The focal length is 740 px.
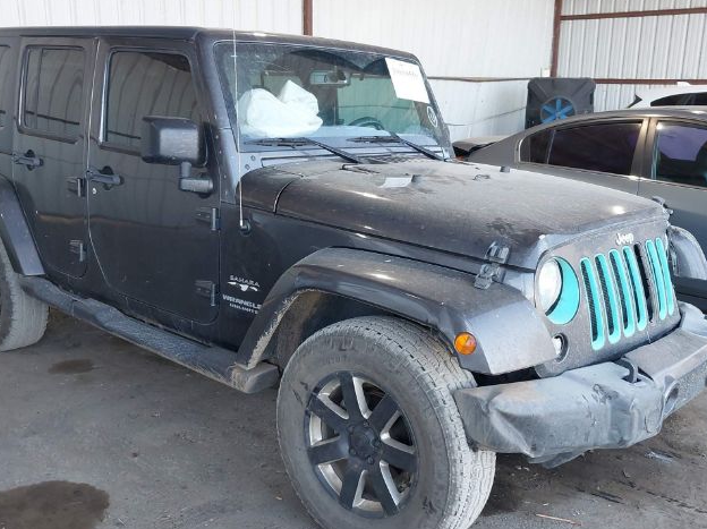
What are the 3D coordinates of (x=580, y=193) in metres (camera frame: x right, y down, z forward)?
(0.95, -0.30, 3.10)

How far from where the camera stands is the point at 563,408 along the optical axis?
2.29 m

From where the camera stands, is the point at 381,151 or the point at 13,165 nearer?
the point at 381,151

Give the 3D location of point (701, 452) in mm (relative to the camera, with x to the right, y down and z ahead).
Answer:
(1658, 896, 3508)

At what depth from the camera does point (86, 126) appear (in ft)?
12.1

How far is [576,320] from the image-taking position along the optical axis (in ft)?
8.39

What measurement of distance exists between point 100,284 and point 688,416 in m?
3.17

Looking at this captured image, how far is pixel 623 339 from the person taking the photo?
2737 millimetres

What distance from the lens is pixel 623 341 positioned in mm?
2739

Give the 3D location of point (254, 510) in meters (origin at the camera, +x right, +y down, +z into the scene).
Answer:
(-0.40, 0.99, 2.95)

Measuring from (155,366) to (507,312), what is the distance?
8.98 feet

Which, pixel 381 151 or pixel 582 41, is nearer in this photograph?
pixel 381 151

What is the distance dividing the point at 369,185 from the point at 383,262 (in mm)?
477

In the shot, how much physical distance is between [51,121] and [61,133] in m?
0.14

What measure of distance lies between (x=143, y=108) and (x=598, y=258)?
2140mm

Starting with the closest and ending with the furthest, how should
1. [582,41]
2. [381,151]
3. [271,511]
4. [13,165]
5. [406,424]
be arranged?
1. [406,424]
2. [271,511]
3. [381,151]
4. [13,165]
5. [582,41]

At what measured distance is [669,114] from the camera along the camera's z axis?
5.17m

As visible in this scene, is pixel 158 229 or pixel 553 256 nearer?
pixel 553 256

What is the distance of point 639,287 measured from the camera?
9.45 feet

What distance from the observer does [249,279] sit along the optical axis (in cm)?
309

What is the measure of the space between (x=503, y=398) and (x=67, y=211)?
266 centimetres

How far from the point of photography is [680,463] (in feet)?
11.1

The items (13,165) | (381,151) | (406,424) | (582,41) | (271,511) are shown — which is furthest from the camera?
(582,41)
